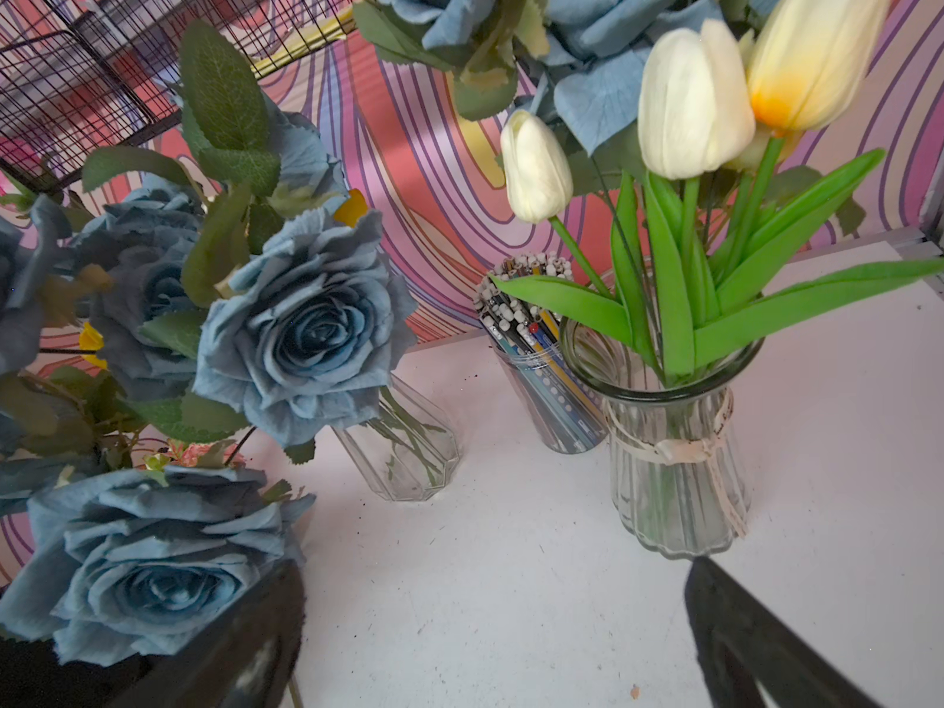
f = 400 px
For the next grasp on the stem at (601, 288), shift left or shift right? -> right
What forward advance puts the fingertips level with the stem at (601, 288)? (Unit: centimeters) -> 14.8
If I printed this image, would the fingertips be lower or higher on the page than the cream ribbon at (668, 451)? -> lower
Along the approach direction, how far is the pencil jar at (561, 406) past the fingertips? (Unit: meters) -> 0.250
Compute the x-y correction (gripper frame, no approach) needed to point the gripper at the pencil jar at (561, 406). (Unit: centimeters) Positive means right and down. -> (+5.8, +12.0)
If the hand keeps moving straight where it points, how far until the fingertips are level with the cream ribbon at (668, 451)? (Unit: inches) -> 4.6
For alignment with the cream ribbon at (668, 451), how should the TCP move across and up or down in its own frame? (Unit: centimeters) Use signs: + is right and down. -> (+9.5, +5.9)
